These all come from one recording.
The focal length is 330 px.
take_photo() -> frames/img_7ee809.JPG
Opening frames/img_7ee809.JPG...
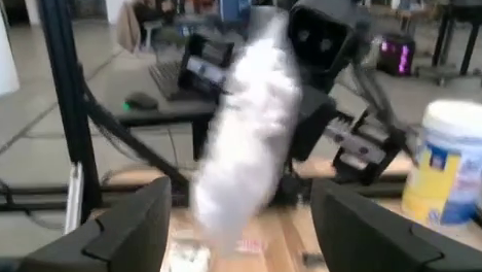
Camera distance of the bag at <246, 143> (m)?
0.14

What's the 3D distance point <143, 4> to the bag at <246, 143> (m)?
4.85

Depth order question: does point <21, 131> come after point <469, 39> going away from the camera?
No

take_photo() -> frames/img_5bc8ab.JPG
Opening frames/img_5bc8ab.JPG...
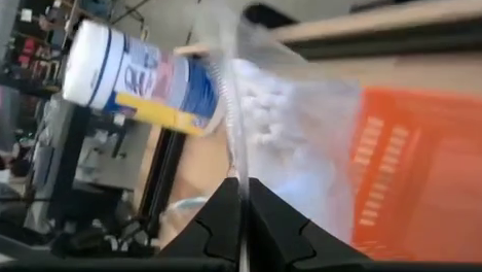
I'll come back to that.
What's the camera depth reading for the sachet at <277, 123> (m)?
0.13

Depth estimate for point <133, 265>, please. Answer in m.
0.03

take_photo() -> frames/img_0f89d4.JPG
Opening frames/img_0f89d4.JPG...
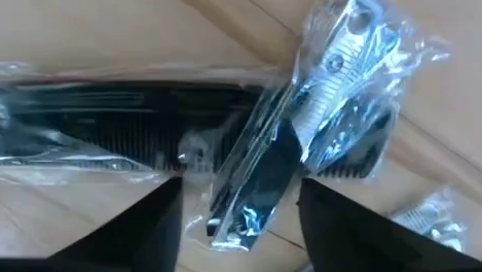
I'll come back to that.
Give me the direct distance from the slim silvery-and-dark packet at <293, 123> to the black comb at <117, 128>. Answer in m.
0.05

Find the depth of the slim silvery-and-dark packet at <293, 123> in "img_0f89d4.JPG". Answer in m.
0.09

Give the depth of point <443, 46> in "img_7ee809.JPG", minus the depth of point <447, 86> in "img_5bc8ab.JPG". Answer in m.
4.56

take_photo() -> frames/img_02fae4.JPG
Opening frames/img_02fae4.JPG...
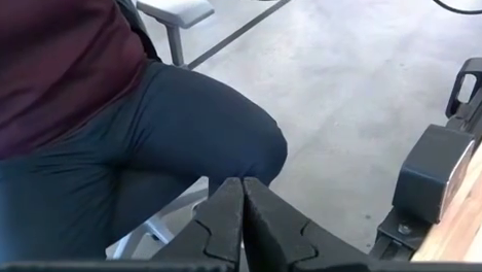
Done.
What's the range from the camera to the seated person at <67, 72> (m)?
0.51

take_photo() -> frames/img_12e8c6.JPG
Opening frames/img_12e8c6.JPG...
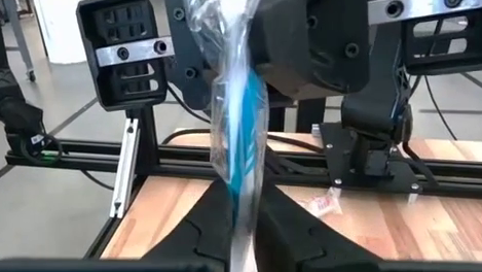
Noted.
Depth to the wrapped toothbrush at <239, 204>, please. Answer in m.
0.09

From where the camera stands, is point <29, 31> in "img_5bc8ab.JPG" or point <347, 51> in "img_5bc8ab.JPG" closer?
point <347, 51> in "img_5bc8ab.JPG"

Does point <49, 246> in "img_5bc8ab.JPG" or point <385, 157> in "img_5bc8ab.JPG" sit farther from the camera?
point <49, 246> in "img_5bc8ab.JPG"

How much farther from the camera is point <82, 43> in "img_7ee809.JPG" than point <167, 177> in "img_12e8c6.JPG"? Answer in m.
4.39

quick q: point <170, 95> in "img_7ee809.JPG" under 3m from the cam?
Yes

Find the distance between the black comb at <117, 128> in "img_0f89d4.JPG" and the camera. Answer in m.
0.10

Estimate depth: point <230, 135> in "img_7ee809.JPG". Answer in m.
0.14

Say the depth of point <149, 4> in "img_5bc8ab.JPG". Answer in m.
3.99

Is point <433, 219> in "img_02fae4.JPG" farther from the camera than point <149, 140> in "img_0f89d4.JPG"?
Yes

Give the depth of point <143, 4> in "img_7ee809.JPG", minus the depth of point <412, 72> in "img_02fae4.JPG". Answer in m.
2.80

